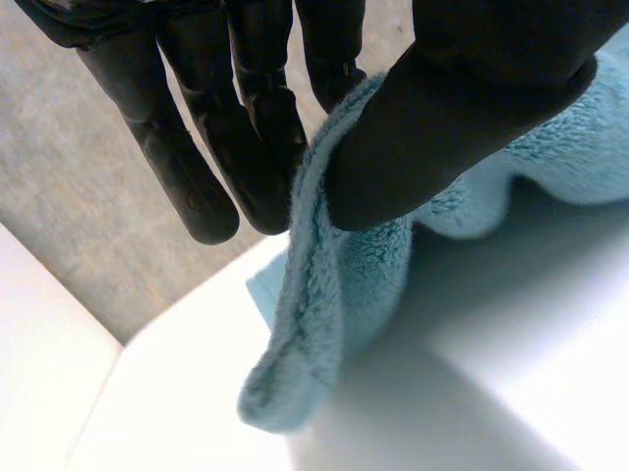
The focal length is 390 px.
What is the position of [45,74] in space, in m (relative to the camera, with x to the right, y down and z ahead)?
(-0.369, -0.226, 0.523)

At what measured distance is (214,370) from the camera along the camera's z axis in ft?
1.13

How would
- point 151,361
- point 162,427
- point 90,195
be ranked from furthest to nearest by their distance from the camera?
point 90,195
point 151,361
point 162,427

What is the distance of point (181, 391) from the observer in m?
0.35

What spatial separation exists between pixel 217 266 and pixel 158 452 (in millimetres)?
367

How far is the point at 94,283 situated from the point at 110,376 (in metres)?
0.15

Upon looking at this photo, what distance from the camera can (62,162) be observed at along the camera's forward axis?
548mm

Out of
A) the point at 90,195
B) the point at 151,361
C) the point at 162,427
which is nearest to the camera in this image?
the point at 162,427

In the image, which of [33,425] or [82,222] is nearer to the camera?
[33,425]

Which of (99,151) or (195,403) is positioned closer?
(195,403)

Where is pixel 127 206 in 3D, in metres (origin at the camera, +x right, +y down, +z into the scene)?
(-0.285, -0.049, 0.582)

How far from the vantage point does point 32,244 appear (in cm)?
55.7

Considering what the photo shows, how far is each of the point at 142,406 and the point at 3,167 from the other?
1.337ft

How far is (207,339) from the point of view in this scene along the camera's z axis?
417 millimetres

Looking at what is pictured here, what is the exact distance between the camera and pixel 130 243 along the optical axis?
593mm

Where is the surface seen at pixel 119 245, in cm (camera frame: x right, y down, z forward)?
(-30.1, 1.1, 58.9)

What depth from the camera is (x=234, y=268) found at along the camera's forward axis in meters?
0.59

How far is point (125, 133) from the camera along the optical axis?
1.844 ft

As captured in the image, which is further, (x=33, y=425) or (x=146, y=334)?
(x=146, y=334)

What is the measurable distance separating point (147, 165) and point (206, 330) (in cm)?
28.5

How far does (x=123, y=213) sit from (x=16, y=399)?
0.954 ft

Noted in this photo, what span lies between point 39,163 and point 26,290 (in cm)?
18.4

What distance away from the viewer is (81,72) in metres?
0.53
